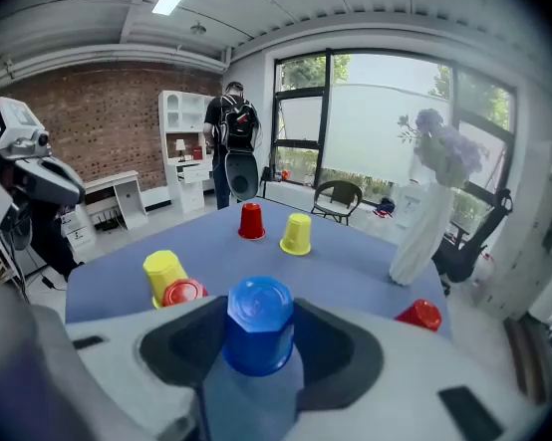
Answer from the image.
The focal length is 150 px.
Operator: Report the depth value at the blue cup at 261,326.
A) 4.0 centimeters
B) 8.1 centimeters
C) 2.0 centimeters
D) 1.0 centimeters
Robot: B
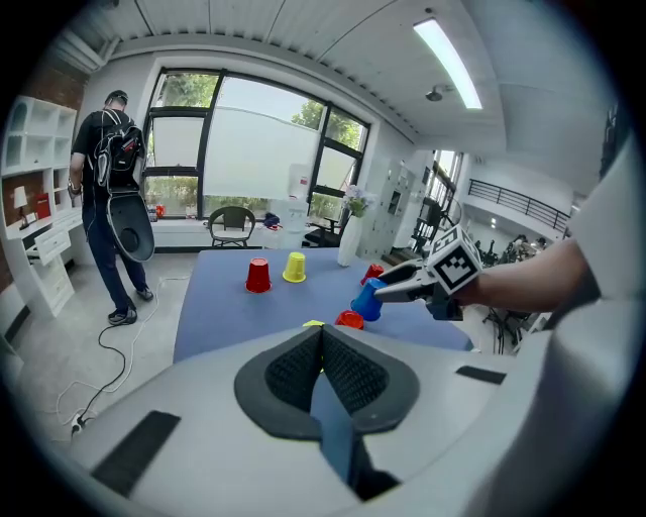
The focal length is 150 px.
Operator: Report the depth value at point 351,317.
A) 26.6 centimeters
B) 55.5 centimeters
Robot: A
